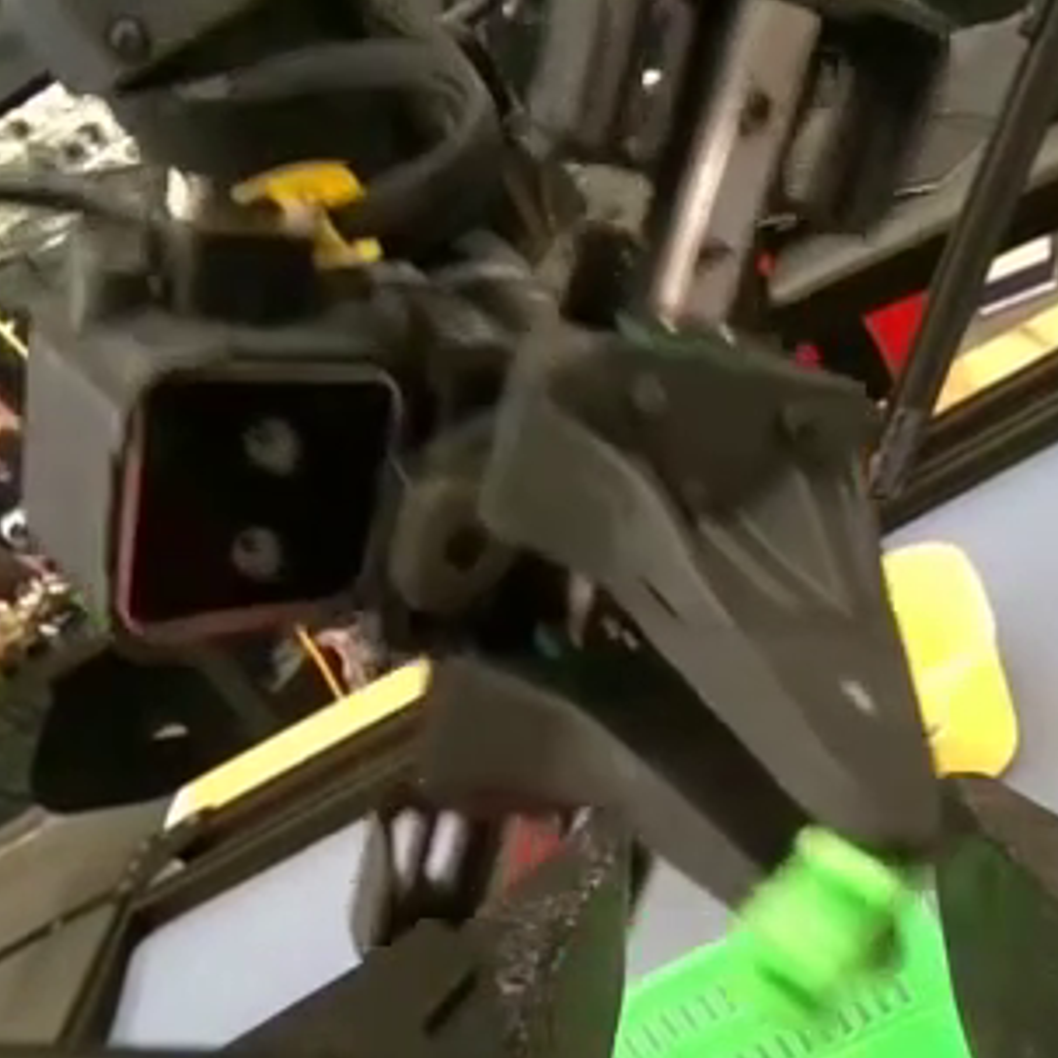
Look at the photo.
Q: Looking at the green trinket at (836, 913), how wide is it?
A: 0.6 inches
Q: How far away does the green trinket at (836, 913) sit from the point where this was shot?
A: 4.7 inches
